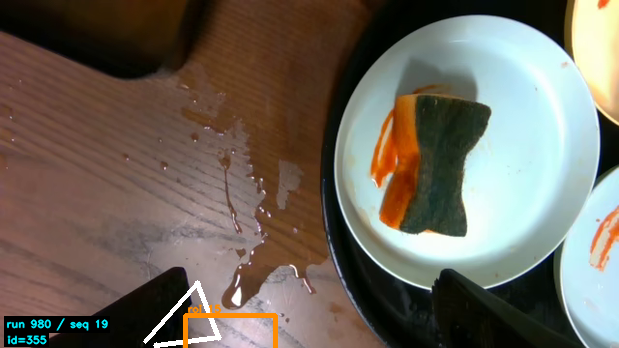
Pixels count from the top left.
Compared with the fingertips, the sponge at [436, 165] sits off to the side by 7.5 centimeters right.
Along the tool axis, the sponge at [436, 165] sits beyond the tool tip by 10.1 centimeters.
